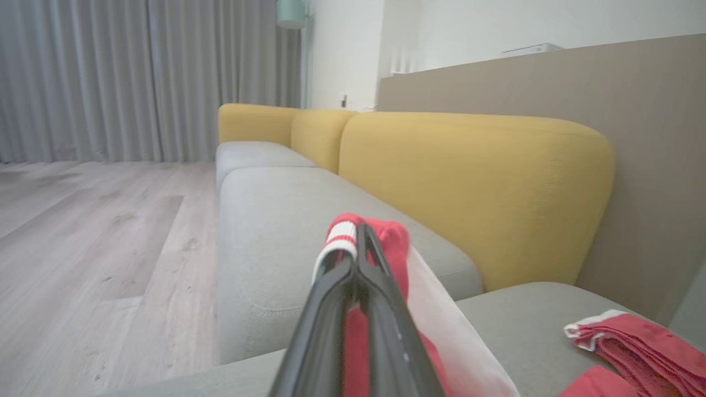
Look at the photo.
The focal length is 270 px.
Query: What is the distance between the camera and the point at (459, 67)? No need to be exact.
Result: 1.1 metres
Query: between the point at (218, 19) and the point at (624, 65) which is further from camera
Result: the point at (218, 19)
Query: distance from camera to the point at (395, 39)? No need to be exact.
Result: 1.6 metres
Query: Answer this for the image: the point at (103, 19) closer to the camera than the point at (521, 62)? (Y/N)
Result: N
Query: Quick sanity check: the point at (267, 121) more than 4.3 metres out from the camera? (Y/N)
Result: N
